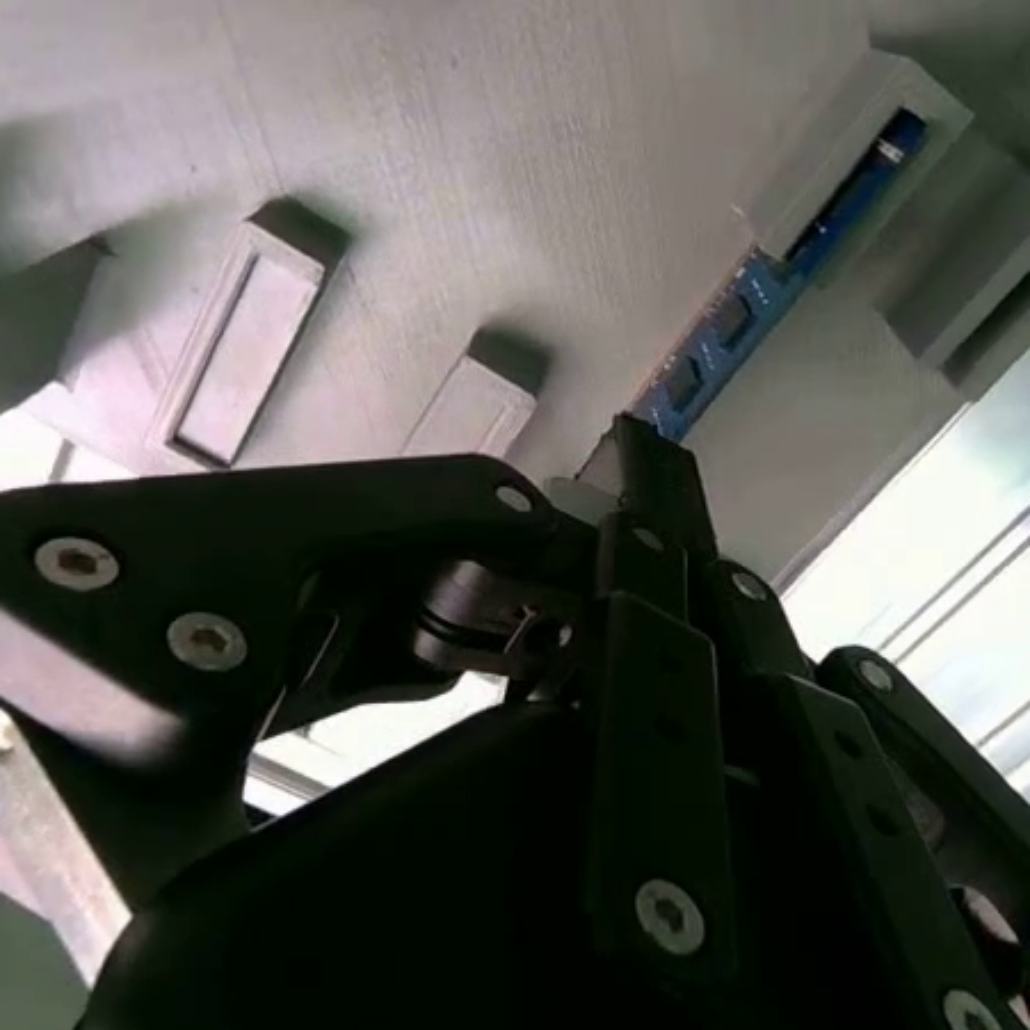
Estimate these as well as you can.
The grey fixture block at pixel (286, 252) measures 1.8 cm across.
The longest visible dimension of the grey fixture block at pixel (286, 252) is 5.8 cm.
